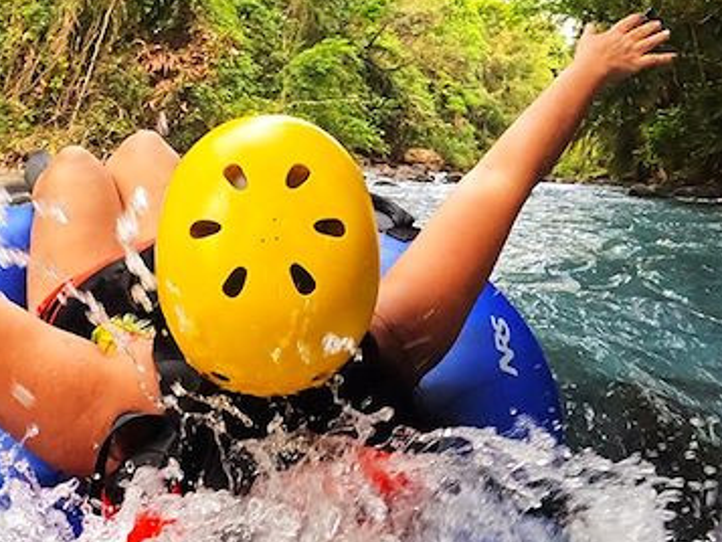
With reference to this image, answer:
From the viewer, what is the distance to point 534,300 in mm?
5315

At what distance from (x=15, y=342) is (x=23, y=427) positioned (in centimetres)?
16

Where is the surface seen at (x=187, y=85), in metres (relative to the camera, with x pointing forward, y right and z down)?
(16.45, -2.83, -3.00)

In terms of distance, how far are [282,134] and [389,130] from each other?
23.2 metres

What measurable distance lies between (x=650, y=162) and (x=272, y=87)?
26.4ft

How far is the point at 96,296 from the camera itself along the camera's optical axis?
94.5 inches

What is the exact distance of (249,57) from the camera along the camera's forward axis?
18696 millimetres

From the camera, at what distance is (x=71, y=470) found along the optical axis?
171 cm

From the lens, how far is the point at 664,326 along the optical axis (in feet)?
15.9

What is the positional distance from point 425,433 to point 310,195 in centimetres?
63

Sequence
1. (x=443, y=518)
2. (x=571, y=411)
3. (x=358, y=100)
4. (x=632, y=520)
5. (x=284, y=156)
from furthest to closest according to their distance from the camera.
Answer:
(x=358, y=100), (x=571, y=411), (x=632, y=520), (x=443, y=518), (x=284, y=156)

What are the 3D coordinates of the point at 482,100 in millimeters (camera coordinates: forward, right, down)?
(28100, 3263, -4658)

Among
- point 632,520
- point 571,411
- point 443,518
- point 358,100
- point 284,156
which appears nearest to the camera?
point 284,156

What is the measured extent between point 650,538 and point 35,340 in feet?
4.15

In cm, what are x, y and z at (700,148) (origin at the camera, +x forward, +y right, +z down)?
(1249, 400, -147)

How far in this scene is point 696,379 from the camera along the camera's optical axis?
3.93m

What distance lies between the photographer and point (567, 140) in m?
1.95

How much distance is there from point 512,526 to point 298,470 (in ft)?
1.64

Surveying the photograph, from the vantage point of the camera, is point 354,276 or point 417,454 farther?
point 417,454

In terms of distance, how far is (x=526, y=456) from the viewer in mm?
2118

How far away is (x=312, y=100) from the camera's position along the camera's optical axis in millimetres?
20916

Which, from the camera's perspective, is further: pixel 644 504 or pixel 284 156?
pixel 644 504
